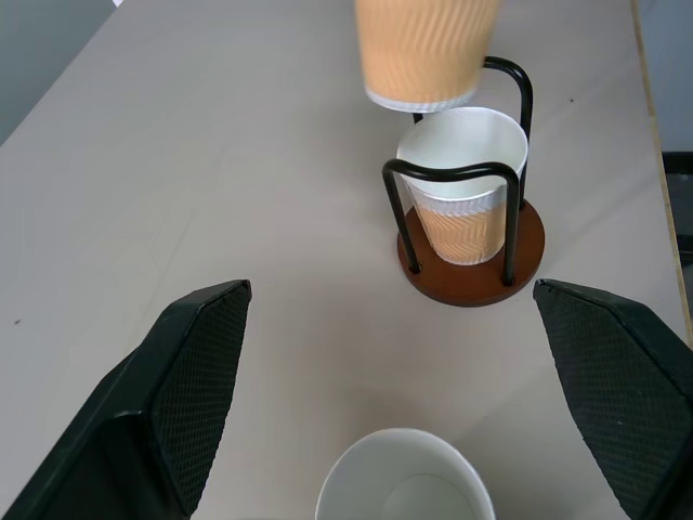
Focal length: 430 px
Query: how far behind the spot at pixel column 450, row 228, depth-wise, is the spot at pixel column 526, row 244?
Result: about 42 millimeters
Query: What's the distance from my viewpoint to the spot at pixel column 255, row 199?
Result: about 404 millimeters
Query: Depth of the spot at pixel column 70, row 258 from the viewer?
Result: about 442 millimeters
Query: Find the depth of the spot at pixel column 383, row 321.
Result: about 307 millimeters
